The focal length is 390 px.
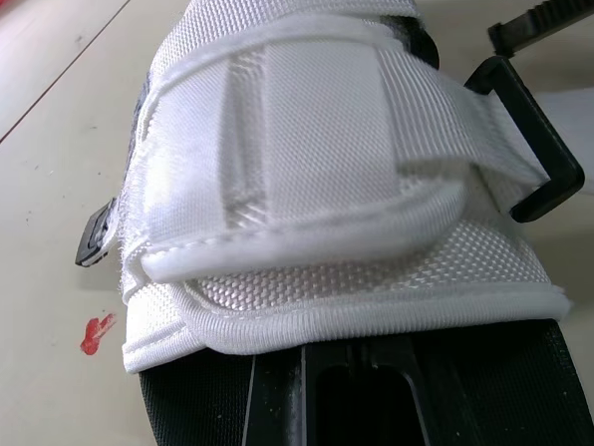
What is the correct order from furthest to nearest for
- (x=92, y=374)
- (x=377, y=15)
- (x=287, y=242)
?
(x=92, y=374), (x=377, y=15), (x=287, y=242)

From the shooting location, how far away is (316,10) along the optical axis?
7.6 centimetres

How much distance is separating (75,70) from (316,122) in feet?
0.78

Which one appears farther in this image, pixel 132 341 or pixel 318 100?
pixel 132 341

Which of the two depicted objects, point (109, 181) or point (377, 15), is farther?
point (109, 181)

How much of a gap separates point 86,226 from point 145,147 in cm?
9.5

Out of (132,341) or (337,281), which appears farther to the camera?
(132,341)

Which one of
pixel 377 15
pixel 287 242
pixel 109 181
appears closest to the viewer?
pixel 287 242

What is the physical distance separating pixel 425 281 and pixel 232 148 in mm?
38

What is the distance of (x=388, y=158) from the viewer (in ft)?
0.20

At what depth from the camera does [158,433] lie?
90 mm

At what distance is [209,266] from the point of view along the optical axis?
6.3cm

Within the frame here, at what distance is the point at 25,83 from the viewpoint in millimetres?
243

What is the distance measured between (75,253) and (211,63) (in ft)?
0.38

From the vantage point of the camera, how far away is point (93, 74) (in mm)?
232

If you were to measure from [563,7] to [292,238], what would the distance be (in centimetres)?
11.1

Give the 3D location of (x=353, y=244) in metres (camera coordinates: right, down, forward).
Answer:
(0.009, 0.003, 0.060)

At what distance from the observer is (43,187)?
0.18 m

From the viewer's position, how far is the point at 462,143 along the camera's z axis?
0.07m

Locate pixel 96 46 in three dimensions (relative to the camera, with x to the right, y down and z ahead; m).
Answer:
(-0.131, -0.115, 0.250)

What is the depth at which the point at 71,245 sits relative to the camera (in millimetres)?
159

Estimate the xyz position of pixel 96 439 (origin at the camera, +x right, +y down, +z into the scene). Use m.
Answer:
(-0.056, 0.060, 0.108)
